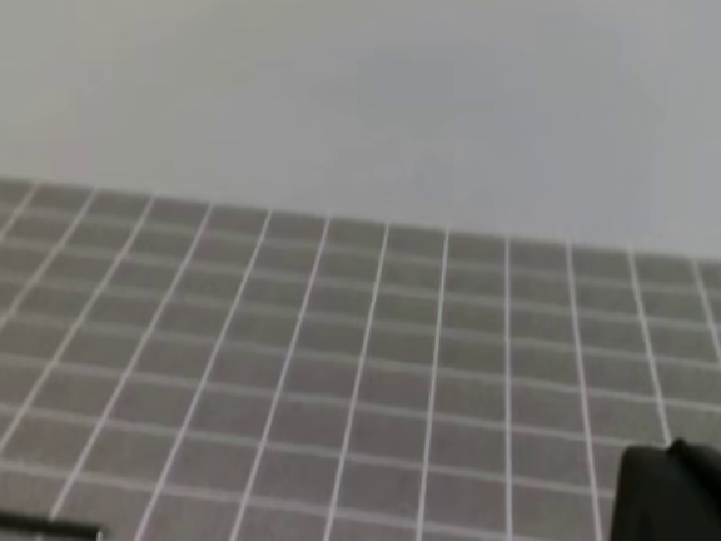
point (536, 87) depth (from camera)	546mm
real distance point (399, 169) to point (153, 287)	218mm
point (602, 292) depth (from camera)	623mm
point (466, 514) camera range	457mm
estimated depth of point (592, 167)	579mm
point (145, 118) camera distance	635mm
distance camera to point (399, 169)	613mm
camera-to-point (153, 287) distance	608mm
